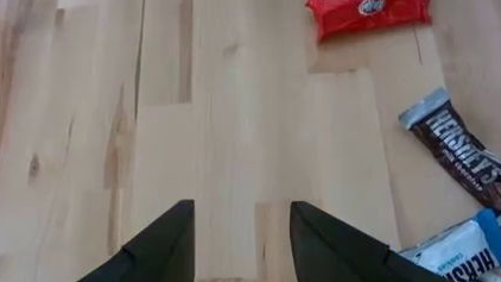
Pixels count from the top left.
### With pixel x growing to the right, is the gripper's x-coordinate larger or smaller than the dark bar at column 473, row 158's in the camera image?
smaller

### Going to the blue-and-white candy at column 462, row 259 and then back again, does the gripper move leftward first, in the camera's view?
no

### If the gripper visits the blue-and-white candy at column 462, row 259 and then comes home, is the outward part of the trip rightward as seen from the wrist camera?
yes

